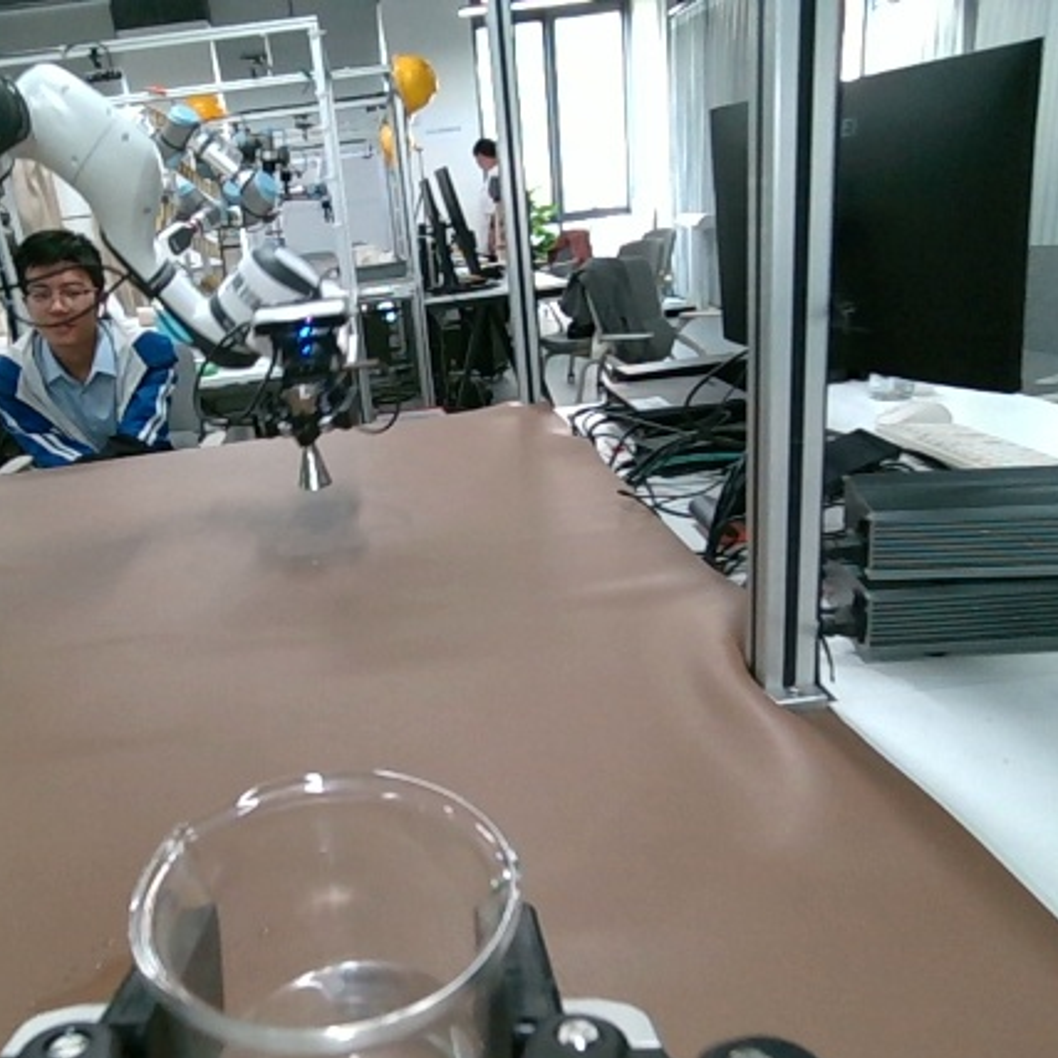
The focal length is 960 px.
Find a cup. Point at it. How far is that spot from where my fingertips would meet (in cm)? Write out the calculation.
Where the fingertips would meet: pixel (351, 947), depth ≈ 16.4 cm
Cup: pixel (350, 898), depth ≈ 15.9 cm
Ahead = object depth - fingertip depth = 15.9 - 16.4 = -0.5 cm
Right of the fingertips ≈ 0.0 cm
Down from the fingertips ≈ -1.0 cm
Straight-line distance = √(ahead² + right² + down²) = √((-0.5)² + 0.0² + (-1.0)²) = 1.1 cm
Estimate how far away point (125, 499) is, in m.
1.505
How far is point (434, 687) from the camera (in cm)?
79.1
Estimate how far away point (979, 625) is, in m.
0.746
